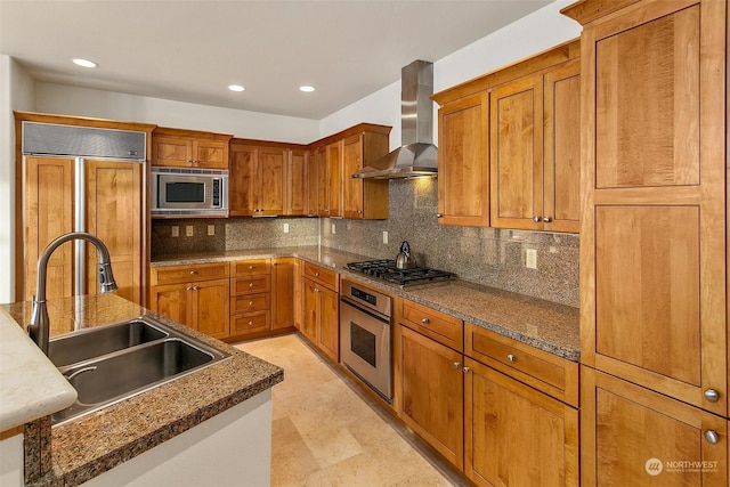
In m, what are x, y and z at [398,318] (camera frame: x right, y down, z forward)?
(0.22, 0.49, 2.49)

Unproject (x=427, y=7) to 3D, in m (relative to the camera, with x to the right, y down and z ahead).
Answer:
(0.36, -1.36, 2.21)

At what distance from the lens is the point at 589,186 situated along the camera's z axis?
141 cm

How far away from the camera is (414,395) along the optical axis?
2355 millimetres

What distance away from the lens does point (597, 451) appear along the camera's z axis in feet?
4.61

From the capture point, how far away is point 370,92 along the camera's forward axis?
382 cm

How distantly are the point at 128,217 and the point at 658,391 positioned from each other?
151 inches

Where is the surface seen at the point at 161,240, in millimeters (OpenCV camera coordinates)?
(-2187, -37, 4121)

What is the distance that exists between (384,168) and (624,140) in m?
1.80

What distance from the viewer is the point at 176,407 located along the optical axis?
3.23 feet

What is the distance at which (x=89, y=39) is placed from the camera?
2.64 meters

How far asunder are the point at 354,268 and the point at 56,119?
2.72 metres

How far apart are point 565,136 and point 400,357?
1584 mm

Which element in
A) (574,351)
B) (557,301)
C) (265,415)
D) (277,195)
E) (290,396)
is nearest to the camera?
(265,415)

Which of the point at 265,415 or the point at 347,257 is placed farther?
the point at 347,257

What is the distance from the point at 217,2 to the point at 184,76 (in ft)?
4.64

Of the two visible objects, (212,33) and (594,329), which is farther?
(212,33)

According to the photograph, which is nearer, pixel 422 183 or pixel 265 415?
pixel 265 415

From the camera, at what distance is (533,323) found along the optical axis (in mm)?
1790

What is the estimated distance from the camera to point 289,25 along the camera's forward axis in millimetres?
2420

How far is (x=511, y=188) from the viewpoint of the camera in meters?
2.05

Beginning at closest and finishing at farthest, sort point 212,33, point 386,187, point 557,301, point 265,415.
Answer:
point 265,415 → point 557,301 → point 212,33 → point 386,187

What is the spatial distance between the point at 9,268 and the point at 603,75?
161 inches
